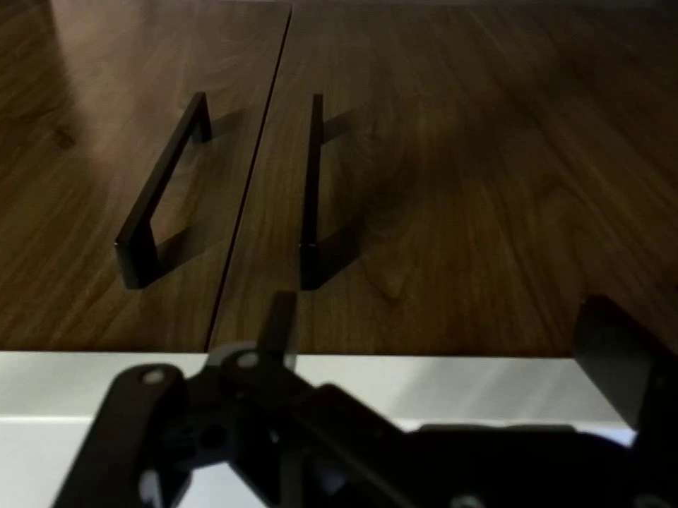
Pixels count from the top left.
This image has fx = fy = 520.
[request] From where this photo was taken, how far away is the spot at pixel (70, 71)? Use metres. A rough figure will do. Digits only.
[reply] 0.59
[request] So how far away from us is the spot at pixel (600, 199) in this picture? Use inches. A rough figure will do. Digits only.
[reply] 16
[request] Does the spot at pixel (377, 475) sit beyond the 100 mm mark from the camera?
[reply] No.
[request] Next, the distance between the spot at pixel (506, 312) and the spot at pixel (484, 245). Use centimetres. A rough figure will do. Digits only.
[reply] 6
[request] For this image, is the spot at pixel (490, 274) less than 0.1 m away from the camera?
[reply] No.
